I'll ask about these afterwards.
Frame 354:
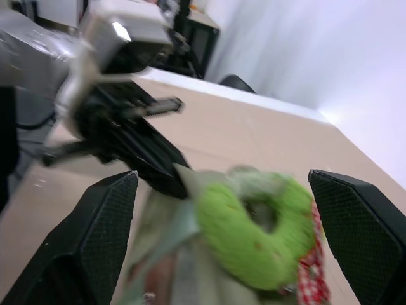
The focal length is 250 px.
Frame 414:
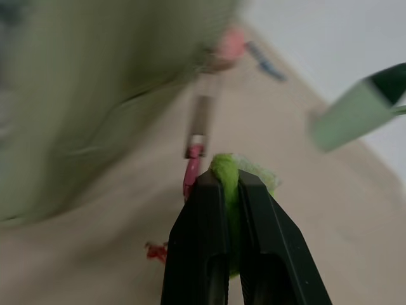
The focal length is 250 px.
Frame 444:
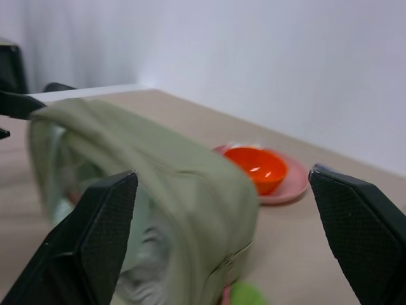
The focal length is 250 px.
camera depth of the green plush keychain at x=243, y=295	242 millimeters
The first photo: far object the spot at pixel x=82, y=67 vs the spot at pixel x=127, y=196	the spot at pixel x=82, y=67
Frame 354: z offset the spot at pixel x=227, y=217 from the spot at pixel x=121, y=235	39 millimeters
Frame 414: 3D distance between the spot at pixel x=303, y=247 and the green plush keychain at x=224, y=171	32 millimeters
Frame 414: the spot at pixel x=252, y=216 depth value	67 millimeters
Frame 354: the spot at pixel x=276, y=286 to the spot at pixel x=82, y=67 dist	168 millimeters
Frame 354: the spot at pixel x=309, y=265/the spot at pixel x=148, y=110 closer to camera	the spot at pixel x=309, y=265
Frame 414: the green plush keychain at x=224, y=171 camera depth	83 millimeters
